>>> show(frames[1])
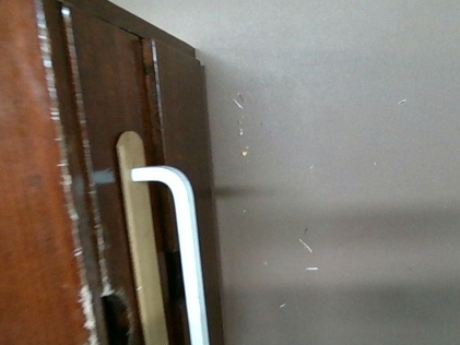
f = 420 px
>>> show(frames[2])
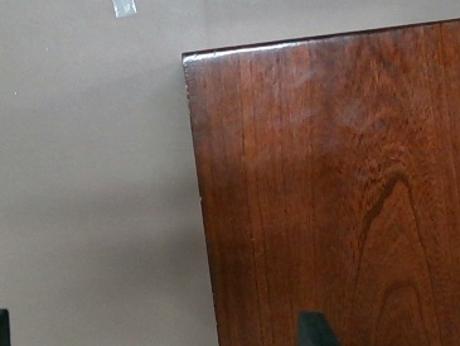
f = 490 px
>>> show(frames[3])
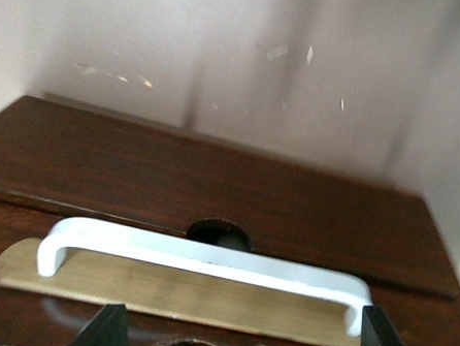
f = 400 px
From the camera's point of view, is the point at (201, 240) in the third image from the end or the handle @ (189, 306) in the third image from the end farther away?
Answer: point at (201, 240) in the third image from the end
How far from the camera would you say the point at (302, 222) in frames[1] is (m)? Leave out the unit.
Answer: 0.382
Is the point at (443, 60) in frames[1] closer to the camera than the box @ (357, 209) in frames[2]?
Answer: yes
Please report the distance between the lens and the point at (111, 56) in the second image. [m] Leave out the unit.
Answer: 0.553
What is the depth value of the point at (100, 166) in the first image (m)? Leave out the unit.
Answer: 0.215
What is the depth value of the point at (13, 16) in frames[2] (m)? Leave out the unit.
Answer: 0.532
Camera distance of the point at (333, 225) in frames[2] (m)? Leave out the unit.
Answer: 0.398
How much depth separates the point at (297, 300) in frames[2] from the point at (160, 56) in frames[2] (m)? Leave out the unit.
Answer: 0.152
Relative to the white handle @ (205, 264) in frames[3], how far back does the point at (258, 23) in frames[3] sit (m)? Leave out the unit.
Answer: 0.085
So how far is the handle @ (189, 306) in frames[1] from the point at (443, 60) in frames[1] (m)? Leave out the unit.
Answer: 0.277
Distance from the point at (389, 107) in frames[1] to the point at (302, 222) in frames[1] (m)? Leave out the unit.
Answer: 0.124
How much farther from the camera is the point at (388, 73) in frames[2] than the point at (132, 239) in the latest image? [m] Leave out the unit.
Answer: 0.187
